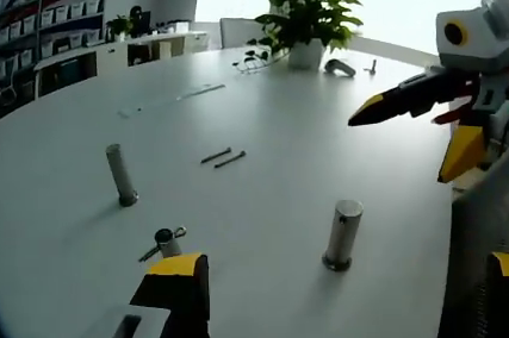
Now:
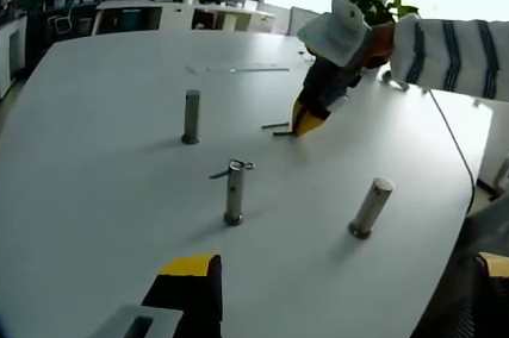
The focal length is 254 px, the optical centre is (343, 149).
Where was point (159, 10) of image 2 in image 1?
[93, 55]
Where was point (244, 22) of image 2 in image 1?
[179, 45]
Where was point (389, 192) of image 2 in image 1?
[358, 216]
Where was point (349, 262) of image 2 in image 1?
[335, 303]
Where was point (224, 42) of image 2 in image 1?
[156, 73]
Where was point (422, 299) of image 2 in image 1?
[431, 318]
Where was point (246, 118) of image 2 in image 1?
[184, 154]
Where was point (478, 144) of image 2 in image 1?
hidden
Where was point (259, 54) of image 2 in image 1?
[192, 77]
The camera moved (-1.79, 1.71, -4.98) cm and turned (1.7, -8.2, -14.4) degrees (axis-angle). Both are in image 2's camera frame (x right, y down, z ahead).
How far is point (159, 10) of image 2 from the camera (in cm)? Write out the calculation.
Same point in image 1: (93, 55)
Lens distortion: too large to triangulate
Depth ≈ 189.9 cm
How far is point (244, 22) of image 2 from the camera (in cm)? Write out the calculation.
Same point in image 1: (179, 45)
Lens distortion: too large to triangulate
Depth ≈ 280.9 cm
